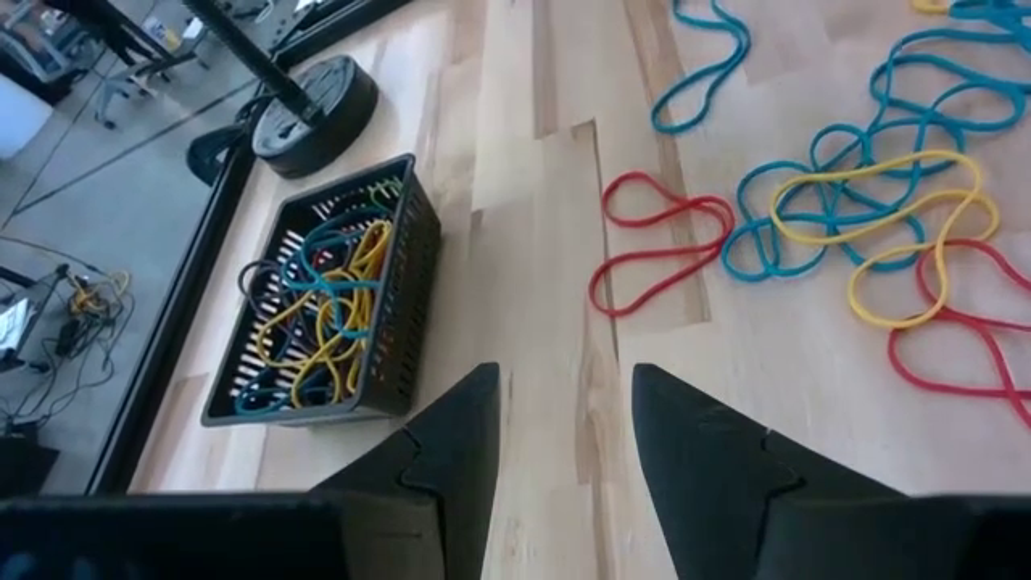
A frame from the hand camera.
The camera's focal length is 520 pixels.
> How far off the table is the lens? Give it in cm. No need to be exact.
22 cm
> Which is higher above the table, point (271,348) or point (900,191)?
Point (271,348)
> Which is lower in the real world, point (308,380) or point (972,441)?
Point (972,441)
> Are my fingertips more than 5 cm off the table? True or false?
True
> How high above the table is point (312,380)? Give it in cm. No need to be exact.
3 cm
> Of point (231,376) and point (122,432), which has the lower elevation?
Point (122,432)
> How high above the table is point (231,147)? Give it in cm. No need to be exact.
2 cm
